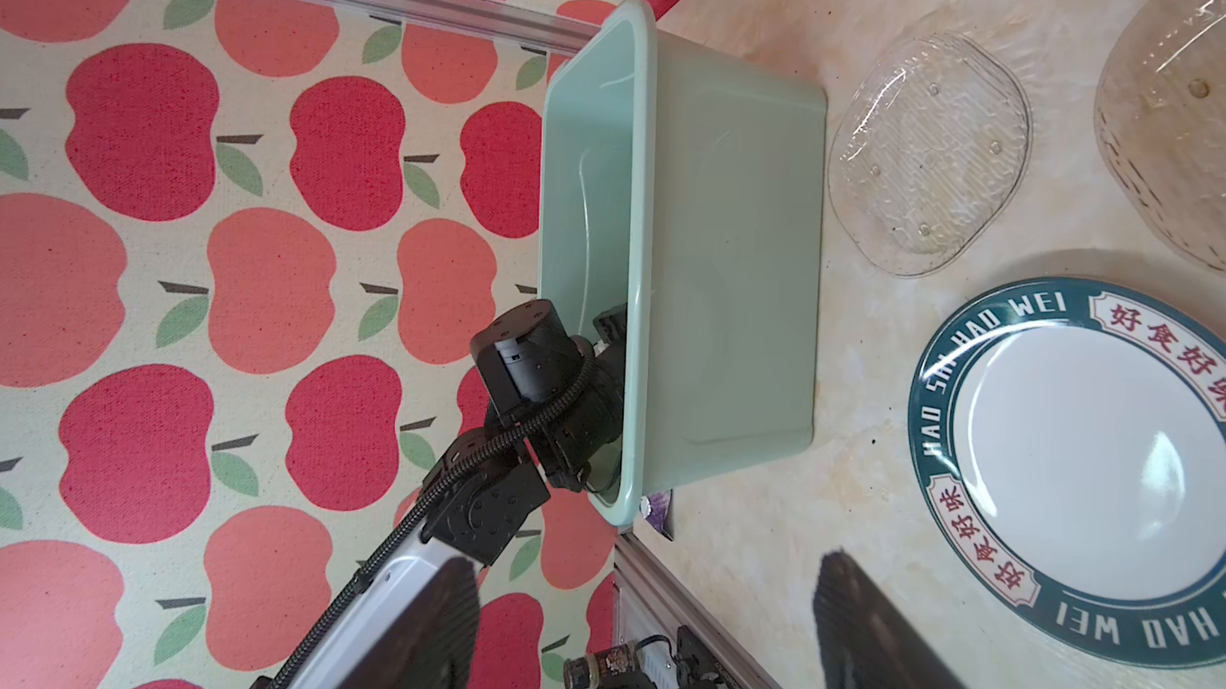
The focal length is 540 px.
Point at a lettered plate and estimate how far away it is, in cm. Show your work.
Pixel: (1108, 448)
Edges: (1002, 600), (1225, 345)
Size in pixels = √((1225 - 1002)² + (600 - 345)²) = 339 px
Actual size ≈ 17.3 cm
Depth = focal length × actual size / size in pixels = 540 × 17.3 / 339 = 27.6 cm
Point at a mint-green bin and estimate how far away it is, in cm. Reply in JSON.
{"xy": [680, 174], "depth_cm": 38.3}
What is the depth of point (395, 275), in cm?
71.8
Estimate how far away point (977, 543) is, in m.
0.33
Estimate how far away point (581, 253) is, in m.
0.60
